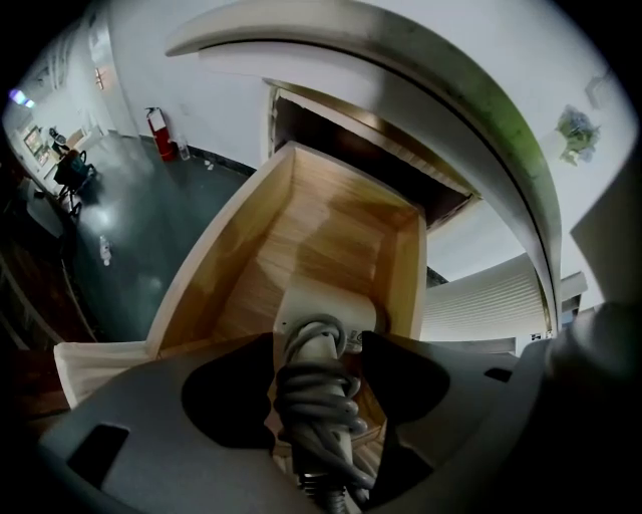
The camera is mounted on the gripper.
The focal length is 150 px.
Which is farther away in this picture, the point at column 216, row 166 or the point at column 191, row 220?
the point at column 216, row 166
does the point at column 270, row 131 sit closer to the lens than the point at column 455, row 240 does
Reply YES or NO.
YES
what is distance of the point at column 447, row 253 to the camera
about 30.7 in
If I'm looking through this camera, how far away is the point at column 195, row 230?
about 28.0 in
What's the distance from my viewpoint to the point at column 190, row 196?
about 29.3 in
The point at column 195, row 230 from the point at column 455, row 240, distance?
about 58.0 in
